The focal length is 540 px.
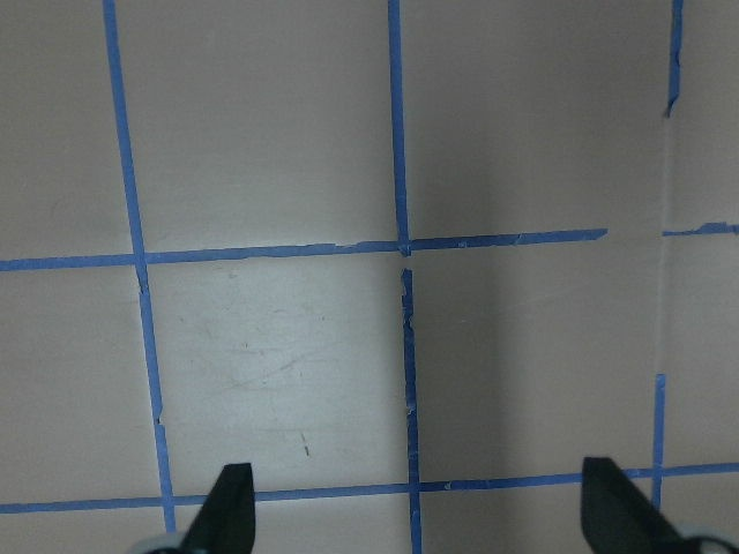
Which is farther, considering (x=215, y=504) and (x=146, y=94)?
(x=146, y=94)

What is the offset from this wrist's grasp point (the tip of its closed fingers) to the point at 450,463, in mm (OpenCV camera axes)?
(64, 123, 363)

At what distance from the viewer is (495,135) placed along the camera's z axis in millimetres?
474

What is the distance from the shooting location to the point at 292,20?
45.5cm

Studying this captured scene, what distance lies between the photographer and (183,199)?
47.7cm

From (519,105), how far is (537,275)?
153mm

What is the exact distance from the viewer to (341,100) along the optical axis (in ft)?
1.531

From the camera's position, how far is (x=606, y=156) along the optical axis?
47.9 centimetres

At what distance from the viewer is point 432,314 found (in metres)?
0.499

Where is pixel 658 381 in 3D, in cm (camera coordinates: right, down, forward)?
(27.5, 9.8, 51.4)

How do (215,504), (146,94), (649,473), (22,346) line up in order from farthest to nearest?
(649,473) → (22,346) → (146,94) → (215,504)

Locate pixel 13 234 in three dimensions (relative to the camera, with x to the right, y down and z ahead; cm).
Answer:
(-32.2, -4.0, 47.9)

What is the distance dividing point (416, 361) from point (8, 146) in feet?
1.348

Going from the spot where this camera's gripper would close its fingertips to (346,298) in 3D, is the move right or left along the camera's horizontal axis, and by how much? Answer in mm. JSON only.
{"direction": "left", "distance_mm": 36}

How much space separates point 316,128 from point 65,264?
259 mm

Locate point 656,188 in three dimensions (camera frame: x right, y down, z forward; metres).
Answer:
(0.257, -0.082, 0.485)

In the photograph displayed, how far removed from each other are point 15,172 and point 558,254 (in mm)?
491

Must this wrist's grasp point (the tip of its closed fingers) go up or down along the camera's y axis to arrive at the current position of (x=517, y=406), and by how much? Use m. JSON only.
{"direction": "down", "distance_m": 0.065}

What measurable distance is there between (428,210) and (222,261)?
0.633 feet

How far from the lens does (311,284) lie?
492 millimetres

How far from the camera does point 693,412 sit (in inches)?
20.48

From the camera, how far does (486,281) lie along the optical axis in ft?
1.623

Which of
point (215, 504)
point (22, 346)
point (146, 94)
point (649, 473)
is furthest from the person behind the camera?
point (649, 473)

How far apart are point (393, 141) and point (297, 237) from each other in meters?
0.121

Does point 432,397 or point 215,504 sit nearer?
point 215,504

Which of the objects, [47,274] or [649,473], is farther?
[649,473]

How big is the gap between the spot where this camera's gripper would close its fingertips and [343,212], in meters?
0.345
